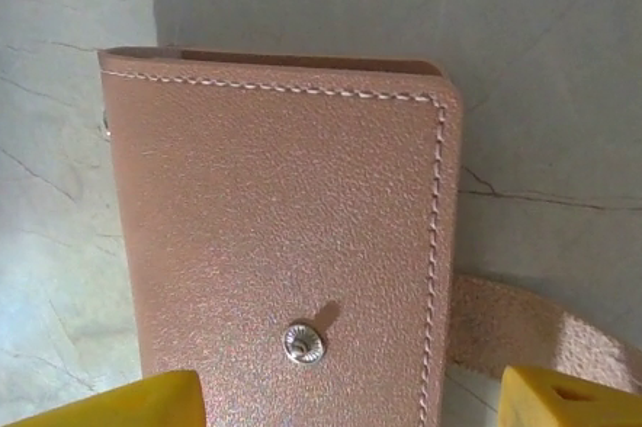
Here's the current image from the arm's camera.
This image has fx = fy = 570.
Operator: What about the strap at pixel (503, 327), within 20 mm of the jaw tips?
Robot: Nope
